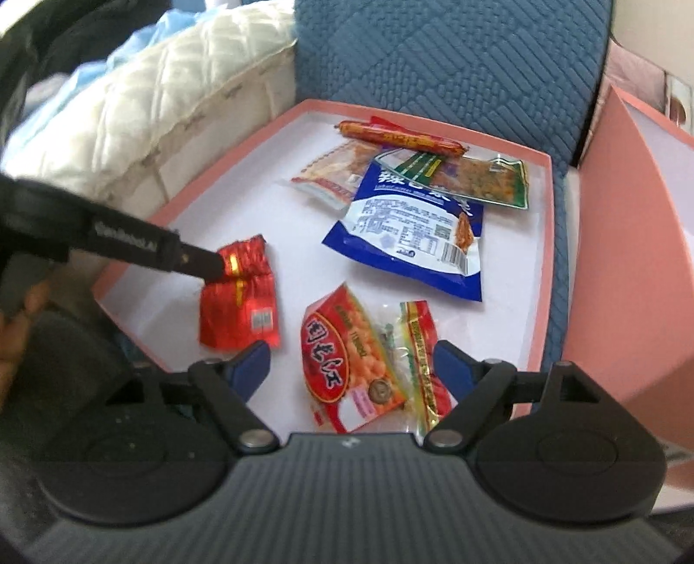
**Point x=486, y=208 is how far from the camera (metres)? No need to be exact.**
Point x=486, y=208 sits about 0.28 m away.

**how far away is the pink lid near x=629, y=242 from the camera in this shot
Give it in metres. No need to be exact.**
0.15 m from the camera.

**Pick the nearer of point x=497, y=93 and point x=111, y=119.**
It looks like point x=111, y=119 is nearer.

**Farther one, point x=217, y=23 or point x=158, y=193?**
Point x=217, y=23 is further.

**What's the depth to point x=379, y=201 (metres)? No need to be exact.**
That's 0.26 m.

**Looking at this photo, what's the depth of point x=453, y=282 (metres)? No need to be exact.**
Depth: 0.22 m.

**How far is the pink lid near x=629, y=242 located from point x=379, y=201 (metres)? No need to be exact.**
~0.19 m

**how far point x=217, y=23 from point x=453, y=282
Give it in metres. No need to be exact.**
Roughly 0.42 m.

